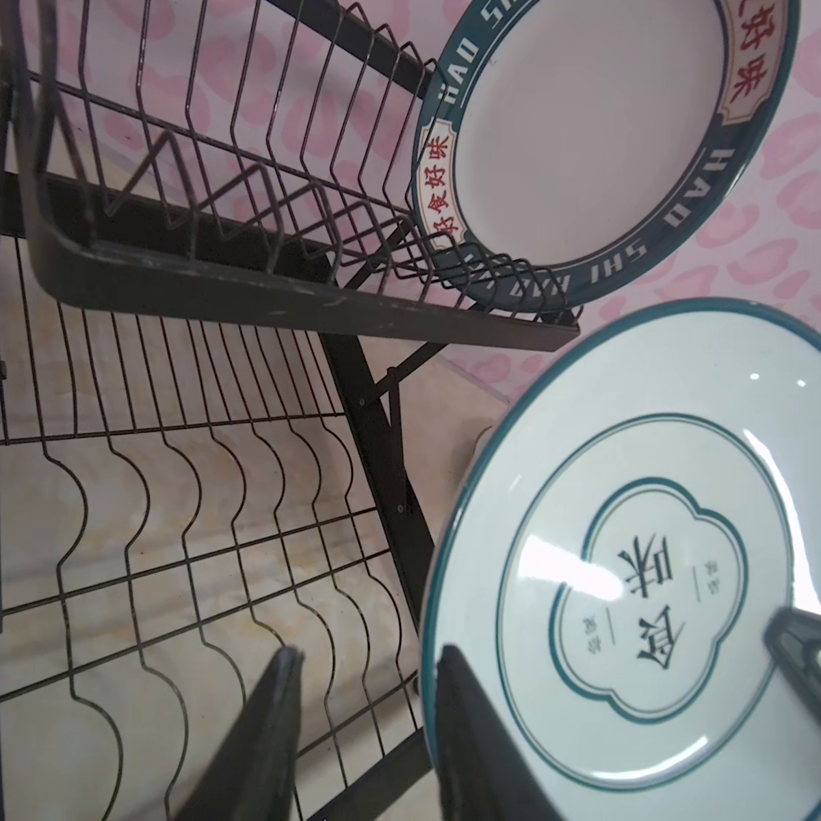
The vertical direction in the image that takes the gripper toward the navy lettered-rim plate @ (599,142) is up.
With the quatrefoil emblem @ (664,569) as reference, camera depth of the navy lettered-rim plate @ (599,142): farther.
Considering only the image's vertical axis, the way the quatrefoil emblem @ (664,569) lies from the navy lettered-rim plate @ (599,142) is down.
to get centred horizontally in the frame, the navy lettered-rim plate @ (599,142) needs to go left.
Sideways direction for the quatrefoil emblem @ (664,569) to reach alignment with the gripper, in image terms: left.
